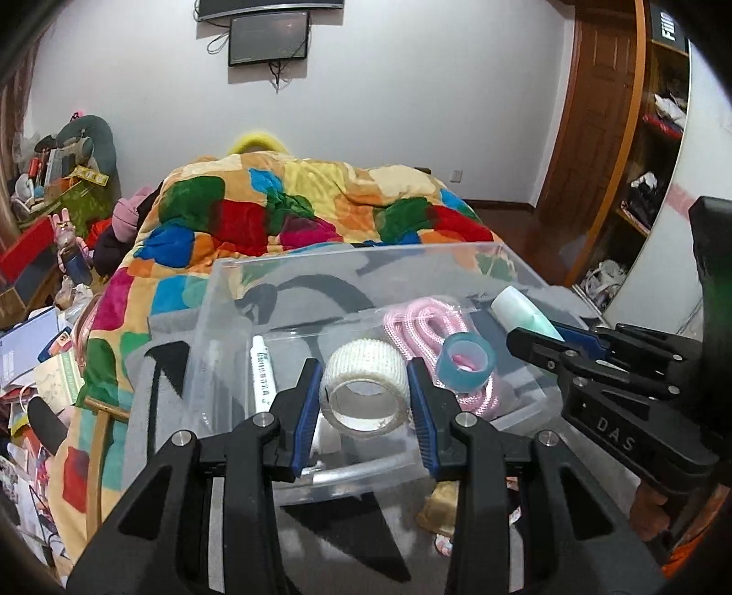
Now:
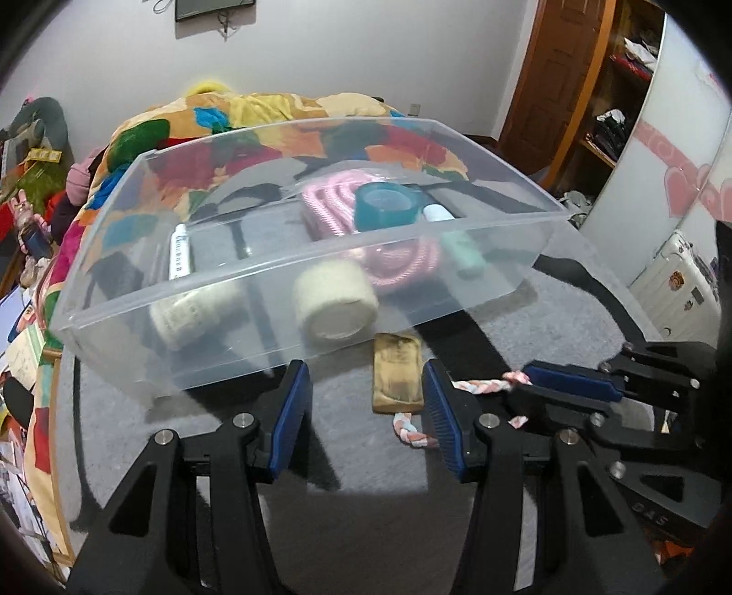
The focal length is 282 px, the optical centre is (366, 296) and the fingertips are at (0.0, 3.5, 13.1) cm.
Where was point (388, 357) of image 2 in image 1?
[443, 492]
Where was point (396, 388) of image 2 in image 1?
[437, 516]
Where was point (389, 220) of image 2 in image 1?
[469, 376]
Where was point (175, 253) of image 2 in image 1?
[259, 373]
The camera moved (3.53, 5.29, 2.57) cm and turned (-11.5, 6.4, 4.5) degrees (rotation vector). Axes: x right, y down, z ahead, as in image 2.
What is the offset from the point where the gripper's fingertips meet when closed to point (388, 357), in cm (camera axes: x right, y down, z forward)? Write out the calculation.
In image 1: (443, 492)
Lens distortion: too large to triangulate
Estimated depth ≈ 13.3 cm
Right of the camera = (x − centre x) × depth / focal length = (388 − 366) × 13.3 / 282 = 1.0 cm
Down from the camera = (y − centre y) × depth / focal length = (357 − 296) × 13.3 / 282 = 2.9 cm
From the fingertips = (right, down, depth) − fingertips = (1.0, 2.9, 13.3) − (0.0, 3.5, 13.1) = (1.0, -0.6, 0.2) cm
Between the fingers? yes
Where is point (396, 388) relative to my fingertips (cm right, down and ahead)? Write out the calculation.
In image 1: (437, 516)
Lens distortion: too large to triangulate
Estimated depth ≈ 12.3 cm
Right of the camera ≈ 1.4 cm
Down from the camera ≈ 4.2 cm
From the fingertips = (right, down, depth) − fingertips = (1.4, 4.2, 12.3) − (0.0, 3.5, 13.1) = (1.4, 0.7, -0.8) cm
Between the fingers? yes
